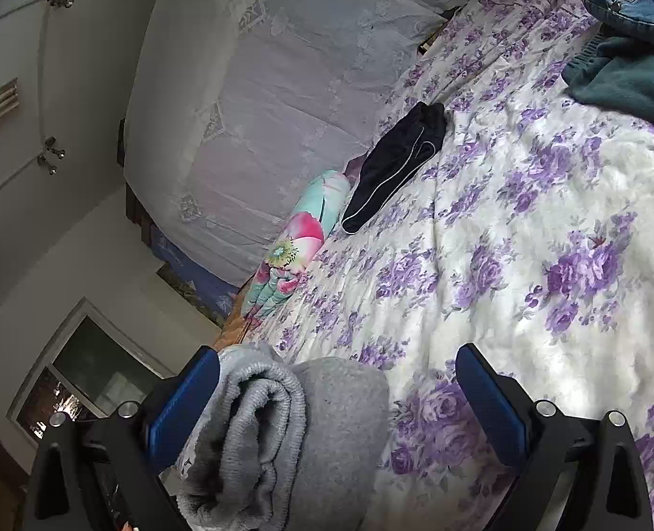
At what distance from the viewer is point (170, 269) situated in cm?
196.8

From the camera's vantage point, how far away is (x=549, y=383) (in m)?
0.081

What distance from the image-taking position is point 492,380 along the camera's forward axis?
7.7 centimetres

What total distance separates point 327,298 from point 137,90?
137.1 cm

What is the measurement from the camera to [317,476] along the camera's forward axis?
11.5 centimetres

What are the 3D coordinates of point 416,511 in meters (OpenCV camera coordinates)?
(0.039, 0.111, 0.092)

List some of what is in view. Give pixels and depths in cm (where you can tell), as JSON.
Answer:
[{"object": "grey sweatpants", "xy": [289, 446], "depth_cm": 12.4}, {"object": "teal garment", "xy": [646, 84]}, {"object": "floral blanket", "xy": [289, 246], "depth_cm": 72.8}]

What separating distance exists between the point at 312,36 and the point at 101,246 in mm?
2090

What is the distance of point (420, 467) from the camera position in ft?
0.365

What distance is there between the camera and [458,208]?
0.247 meters

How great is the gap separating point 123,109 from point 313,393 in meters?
2.123

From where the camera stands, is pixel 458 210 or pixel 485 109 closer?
pixel 458 210

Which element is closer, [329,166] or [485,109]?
[485,109]

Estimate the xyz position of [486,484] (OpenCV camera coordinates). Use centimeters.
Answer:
(5.9, 8.3, 7.5)

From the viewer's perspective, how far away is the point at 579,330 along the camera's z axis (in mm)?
80

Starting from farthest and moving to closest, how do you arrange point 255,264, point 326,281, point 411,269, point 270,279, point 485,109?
point 255,264, point 270,279, point 326,281, point 485,109, point 411,269

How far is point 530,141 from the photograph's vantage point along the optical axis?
0.181m

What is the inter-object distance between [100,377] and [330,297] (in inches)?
79.98
